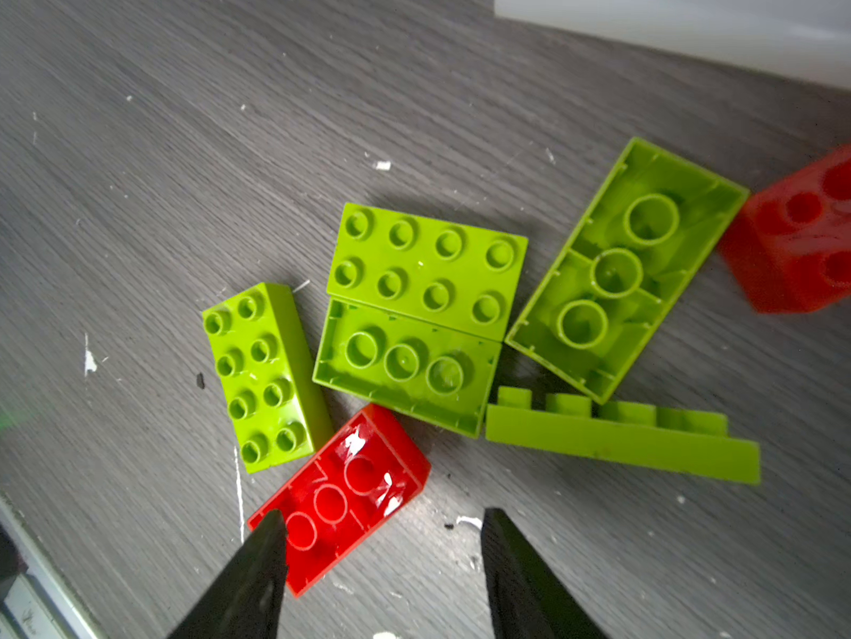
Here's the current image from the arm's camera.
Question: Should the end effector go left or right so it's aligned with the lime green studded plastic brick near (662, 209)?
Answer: Right.

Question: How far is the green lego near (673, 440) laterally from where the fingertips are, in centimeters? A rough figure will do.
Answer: Right 7 cm.

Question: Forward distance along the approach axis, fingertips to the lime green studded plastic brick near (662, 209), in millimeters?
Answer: Approximately 40 mm.

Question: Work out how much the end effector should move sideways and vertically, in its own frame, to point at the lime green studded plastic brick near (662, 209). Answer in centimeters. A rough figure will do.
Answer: Right 8 cm / up 7 cm.

